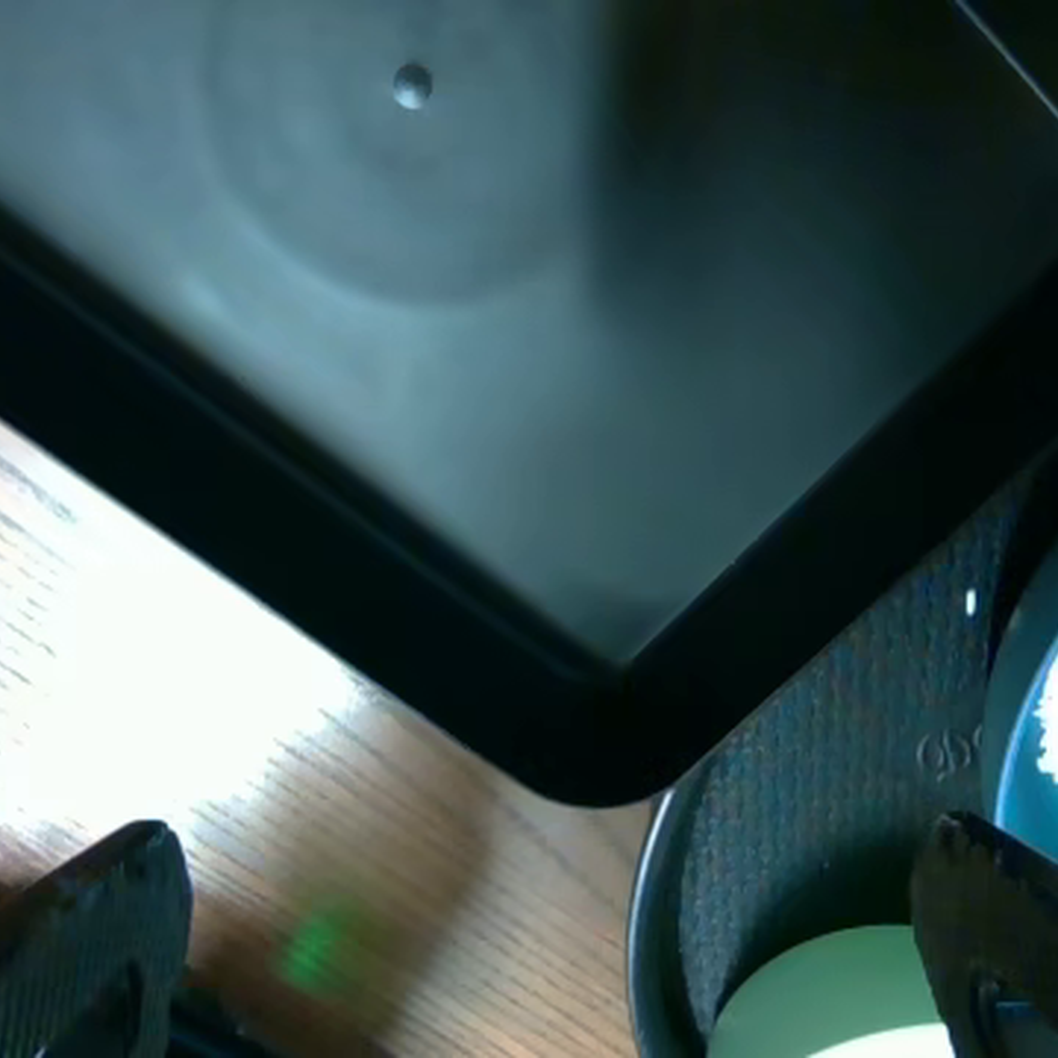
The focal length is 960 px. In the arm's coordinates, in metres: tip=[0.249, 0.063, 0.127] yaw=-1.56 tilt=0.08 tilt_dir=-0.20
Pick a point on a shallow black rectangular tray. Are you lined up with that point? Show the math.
Shallow black rectangular tray: at (486, 324)
Where the gripper would land: (542, 453)
Gap right in the image ≈ -0.013 m
Gap up in the image ≈ 0.030 m
Image right, in the arm's axes = (cos(yaw), sin(yaw)) = (cos(-1.56), sin(-1.56)) = (0.011, -1.000)
Image up, in the arm's axes = (-sin(yaw), cos(yaw)) = (1.000, 0.011)
Move = gap right * image right + gap up * image up = -0.013 * (0.011, -1.000) + 0.030 * (1.000, 0.011) = (0.030, 0.013) m
Target = tip + move = (0.249, 0.063) + (0.030, 0.013) = (0.279, 0.076) m
Length of the move = sqrt(0.030^2 + 0.013^2) = 0.033 m
Lined up (within 0.02 m)? 0.033 >= 0.02, so no
